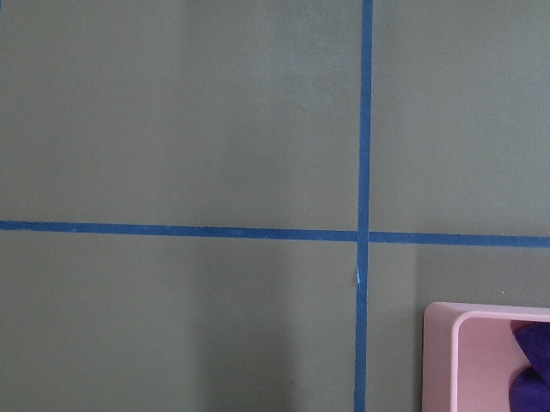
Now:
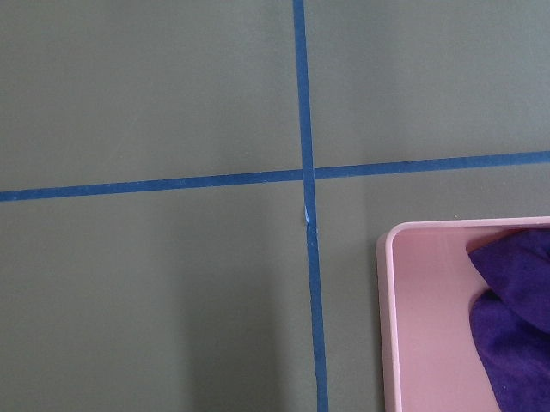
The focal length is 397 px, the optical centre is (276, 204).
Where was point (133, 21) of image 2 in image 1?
[206, 73]
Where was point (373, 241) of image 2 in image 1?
[421, 309]
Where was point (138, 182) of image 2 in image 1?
[197, 227]
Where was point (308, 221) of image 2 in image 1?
[359, 282]
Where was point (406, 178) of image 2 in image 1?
[458, 251]
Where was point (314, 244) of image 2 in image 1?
[362, 305]
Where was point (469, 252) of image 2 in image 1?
[514, 330]
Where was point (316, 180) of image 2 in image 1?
[370, 243]
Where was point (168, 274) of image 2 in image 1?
[218, 319]
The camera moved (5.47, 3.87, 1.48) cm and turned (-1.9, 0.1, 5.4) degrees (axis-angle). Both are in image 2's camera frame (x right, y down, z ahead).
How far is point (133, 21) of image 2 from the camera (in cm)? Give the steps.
Match in image 1: (206, 73)
Lens distortion: small
Corrected for the turn = (206, 73) rotated by (1.9, -0.1, -5.4) degrees = (192, 66)
Shift in x = 192 - 133 = 59 px
Pixels from centre = 192 - 276 = -84 px
Depth = (focal length * move right - pixels from centre * move ahead) / shift = (397 * 5.47 - (-84) * 1.48) / 59 = (2171.59 - (-124.32)) / 59 = 2295.91 / 59 = 38.9 cm
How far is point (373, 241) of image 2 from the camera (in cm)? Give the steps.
Match in image 1: (421, 309)
Lens distortion: small
Corrected for the turn = (421, 309) rotated by (1.9, -0.1, -5.4) degrees = (428, 281)
Shift in x = 428 - 373 = 55 px
Pixels from centre = 428 - 276 = 152 px
Depth = (focal length * move right - pixels from centre * move ahead) / shift = (397 * 5.47 - 152 * 1.48) / 55 = (2171.59 - 224.96) / 55 = 1946.63 / 55 = 35.4 cm
